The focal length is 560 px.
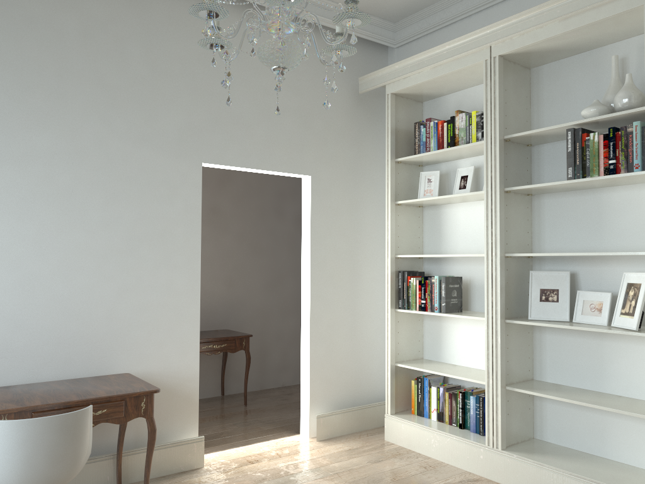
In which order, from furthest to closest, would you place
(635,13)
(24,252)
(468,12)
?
(468,12) > (24,252) > (635,13)

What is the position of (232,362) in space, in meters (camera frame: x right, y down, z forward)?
(-0.91, 1.22, 5.67)

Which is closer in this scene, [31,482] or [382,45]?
[31,482]

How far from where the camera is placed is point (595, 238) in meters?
3.34

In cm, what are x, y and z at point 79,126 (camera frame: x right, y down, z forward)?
(-144, -69, 332)

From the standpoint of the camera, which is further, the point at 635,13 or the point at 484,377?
the point at 484,377

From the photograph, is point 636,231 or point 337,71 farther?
point 337,71

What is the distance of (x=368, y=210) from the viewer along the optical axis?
466cm

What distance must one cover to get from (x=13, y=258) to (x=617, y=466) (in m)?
3.56

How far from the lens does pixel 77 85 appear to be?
10.9 feet

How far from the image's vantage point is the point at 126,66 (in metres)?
3.50

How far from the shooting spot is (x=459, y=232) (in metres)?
4.17

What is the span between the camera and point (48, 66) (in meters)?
3.23

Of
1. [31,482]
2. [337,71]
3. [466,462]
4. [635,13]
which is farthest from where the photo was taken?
[337,71]

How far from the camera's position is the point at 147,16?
3589mm

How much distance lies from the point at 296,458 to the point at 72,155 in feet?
7.94

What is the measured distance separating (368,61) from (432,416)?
289 centimetres

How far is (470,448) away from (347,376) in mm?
1205

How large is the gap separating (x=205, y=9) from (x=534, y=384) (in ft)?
9.59

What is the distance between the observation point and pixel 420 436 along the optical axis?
3.91 meters

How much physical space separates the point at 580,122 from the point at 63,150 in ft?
9.68

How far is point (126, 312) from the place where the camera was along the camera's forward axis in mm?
3455

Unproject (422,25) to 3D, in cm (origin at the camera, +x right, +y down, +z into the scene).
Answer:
(81, -174, 448)
